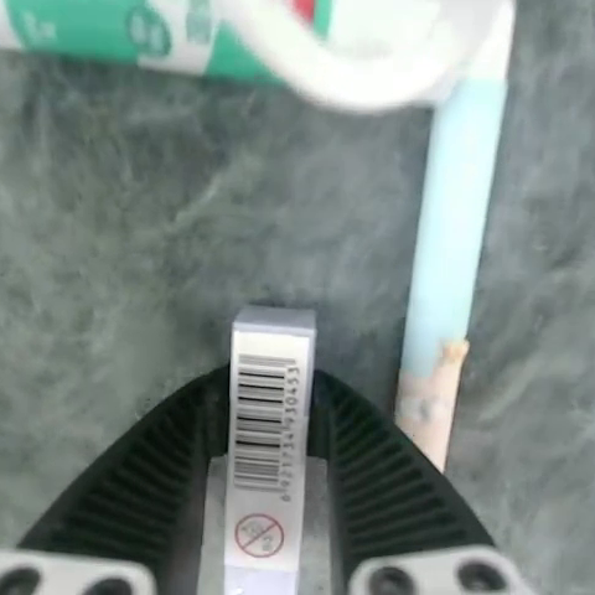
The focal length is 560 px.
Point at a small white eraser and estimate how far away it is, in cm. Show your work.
Position in the image: (272, 340)
Edge pixels: (229, 450), (306, 452)
Span in pixels = √((306 − 229)² + (452 − 450)²) = 77 px
Physical span ≈ 1.6 cm
Depth = focal length × physical span ÷ span in pixels = 560 × 1.6 ÷ 77 = 11.6 cm
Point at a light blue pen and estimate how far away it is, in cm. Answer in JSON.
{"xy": [449, 236], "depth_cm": 10.8}
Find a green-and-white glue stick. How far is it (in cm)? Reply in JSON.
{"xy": [82, 31], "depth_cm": 9.2}
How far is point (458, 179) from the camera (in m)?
0.105
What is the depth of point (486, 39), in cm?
9.8
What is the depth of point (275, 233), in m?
0.115
